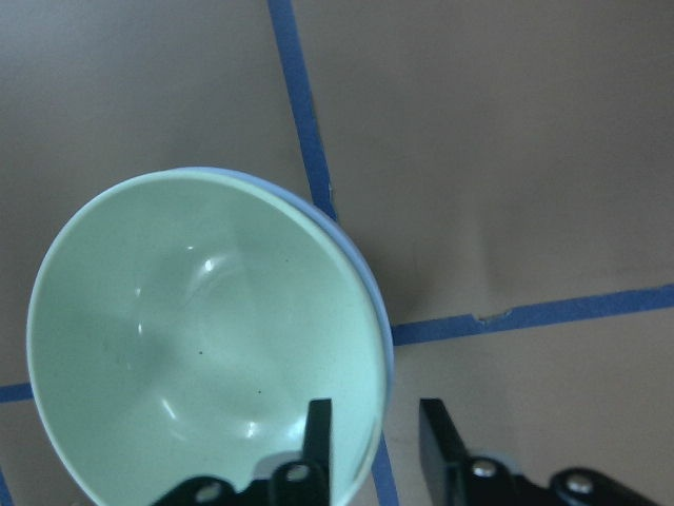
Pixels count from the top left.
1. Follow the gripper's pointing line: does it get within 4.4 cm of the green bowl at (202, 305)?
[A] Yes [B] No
[B] No
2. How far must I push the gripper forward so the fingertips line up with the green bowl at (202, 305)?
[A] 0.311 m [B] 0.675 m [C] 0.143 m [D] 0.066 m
[D] 0.066 m
